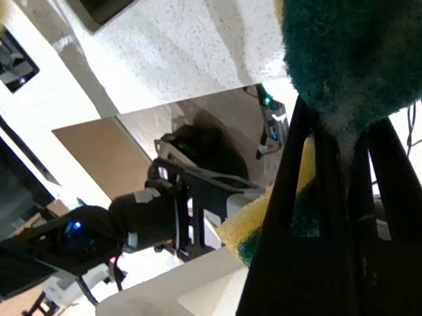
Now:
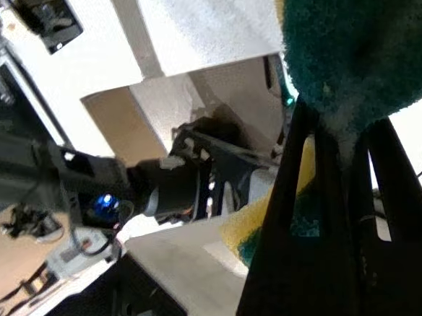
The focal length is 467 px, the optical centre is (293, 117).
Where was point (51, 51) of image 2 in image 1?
[12, 89]
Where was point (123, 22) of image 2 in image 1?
[76, 62]
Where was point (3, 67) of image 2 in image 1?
out of view
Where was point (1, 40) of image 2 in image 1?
out of view
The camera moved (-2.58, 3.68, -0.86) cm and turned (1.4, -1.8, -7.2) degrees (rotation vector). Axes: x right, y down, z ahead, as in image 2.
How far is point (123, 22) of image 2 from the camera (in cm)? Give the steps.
Same point in image 1: (76, 62)
Lens distortion: small
Corrected for the turn = (76, 62) rotated by (-1.4, 1.8, 7.2) degrees = (102, 49)
Parallax in y = 49 − 22 = 27 px
Pixels from centre = 49 − 117 = -68 px
Depth = (focal length × move down − pixels from centre × move ahead) / parallax = (467 × 3.68 − (-68) × (-0.86)) / 27 = (1718.56 − 58.48) / 27 = 1660.08 / 27 = 61.5 cm
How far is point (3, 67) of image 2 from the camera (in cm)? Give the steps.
Same point in image 1: out of view, so can't triangulate
Estimated depth ≈ 127.9 cm
